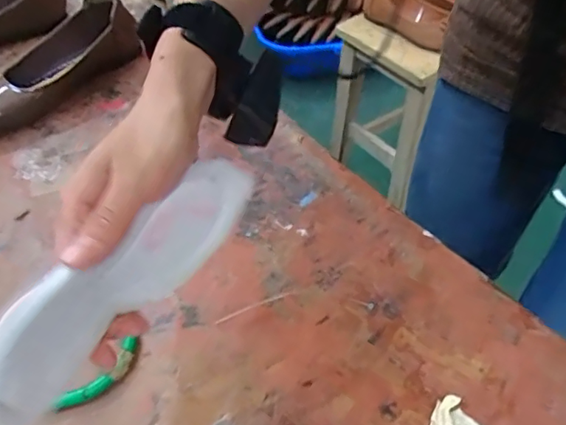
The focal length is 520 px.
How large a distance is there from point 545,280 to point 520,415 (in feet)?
0.970

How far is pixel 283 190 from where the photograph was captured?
1.606ft

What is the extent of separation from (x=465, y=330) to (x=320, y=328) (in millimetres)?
106

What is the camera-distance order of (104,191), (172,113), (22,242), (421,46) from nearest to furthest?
1. (104,191)
2. (172,113)
3. (22,242)
4. (421,46)

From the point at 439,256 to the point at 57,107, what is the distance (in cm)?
42.6

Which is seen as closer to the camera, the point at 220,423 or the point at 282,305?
the point at 220,423

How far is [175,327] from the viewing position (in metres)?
0.395

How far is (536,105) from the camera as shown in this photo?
1.595 feet

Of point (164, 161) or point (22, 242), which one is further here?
point (22, 242)

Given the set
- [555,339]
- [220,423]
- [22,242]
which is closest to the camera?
[220,423]

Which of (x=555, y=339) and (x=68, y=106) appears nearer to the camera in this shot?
(x=555, y=339)

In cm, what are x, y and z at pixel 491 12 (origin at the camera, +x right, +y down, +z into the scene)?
(19.0, -18.4, 49.9)

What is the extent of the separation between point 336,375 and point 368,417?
0.034 metres

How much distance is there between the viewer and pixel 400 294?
418mm

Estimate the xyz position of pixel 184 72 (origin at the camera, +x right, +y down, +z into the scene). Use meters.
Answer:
(-0.056, -0.078, 0.292)

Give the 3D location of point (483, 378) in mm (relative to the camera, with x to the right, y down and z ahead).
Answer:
(139, 115, 371)

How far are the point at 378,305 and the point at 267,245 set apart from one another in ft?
0.344

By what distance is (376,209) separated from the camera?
468 mm

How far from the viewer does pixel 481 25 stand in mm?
513

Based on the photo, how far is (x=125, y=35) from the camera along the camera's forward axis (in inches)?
23.51

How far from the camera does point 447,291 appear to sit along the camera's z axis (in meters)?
0.417

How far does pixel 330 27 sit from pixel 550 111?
1126mm

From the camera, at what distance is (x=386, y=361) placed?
0.377 meters
